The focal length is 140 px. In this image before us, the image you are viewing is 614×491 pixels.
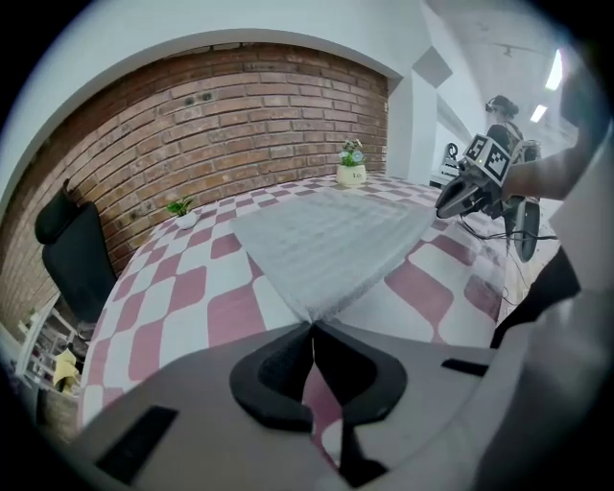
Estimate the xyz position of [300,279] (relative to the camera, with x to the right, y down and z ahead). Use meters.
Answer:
(-0.010, 0.036, 0.159)

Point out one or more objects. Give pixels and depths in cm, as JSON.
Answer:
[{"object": "towel", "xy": [321, 245], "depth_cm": 21.3}]

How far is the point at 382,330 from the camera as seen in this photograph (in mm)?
120

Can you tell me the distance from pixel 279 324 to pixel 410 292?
0.498ft

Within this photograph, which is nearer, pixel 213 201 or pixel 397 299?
pixel 397 299

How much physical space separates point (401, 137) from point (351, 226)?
1.02 metres

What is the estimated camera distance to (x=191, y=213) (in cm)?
35.6

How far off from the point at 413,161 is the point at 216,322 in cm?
125.7

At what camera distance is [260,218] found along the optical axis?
0.32 m

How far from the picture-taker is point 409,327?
0.12 meters

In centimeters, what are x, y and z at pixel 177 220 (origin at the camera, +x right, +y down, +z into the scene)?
(-38.6, -8.1, 32.9)

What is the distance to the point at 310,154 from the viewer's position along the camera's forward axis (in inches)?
26.34

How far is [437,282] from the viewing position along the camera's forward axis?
0.15 m

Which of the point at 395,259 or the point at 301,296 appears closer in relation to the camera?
the point at 301,296

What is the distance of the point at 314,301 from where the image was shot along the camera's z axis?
140 millimetres

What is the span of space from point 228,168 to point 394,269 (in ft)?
2.27

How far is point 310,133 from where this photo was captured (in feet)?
2.00

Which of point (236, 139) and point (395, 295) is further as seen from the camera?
point (236, 139)
